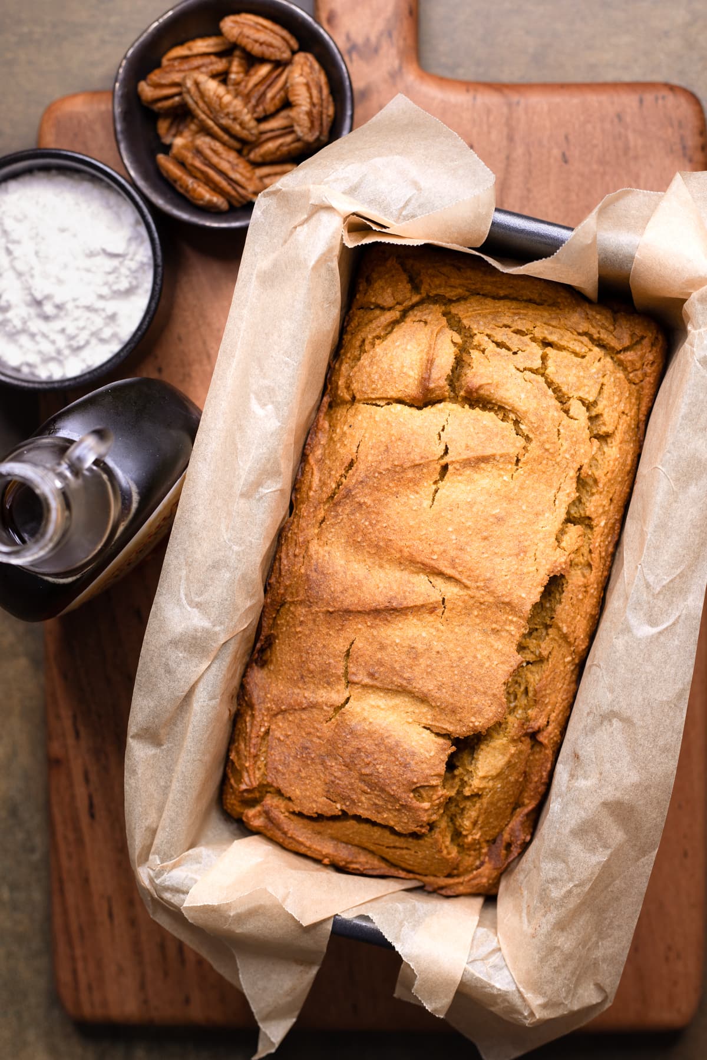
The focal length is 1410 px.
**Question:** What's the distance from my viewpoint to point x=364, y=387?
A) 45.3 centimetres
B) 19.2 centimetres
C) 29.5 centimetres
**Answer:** A

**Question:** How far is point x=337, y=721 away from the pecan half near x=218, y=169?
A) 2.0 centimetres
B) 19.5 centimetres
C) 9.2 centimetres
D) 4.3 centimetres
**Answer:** B

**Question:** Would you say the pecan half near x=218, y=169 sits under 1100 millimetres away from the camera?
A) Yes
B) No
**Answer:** A

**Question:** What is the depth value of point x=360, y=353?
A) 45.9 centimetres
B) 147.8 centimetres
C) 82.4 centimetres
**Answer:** A

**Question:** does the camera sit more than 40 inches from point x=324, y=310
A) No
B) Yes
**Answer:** A

